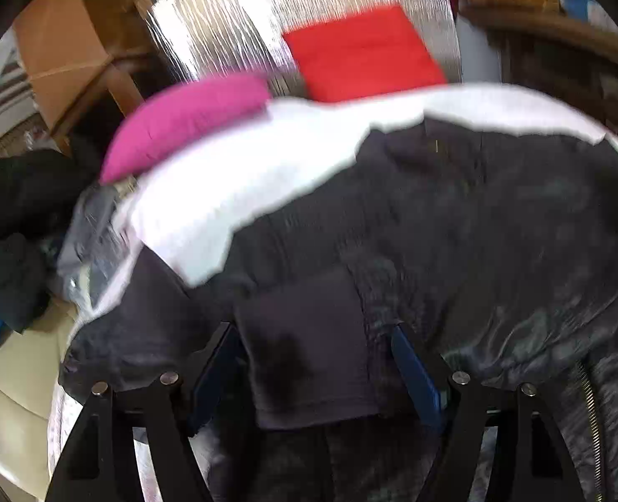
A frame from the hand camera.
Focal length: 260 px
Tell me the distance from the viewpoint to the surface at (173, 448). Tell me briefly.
42 millimetres from the camera.

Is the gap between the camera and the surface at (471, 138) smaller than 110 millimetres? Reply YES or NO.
NO

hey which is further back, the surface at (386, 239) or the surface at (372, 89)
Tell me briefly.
The surface at (372, 89), it's more distant.

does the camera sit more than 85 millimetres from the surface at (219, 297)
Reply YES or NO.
YES

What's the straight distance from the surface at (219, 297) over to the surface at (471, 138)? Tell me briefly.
They're about 336 millimetres apart.

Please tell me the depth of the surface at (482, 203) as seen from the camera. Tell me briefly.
It's roughly 185 millimetres from the lens.

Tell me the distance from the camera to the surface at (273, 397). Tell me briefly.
Roughly 140 millimetres.

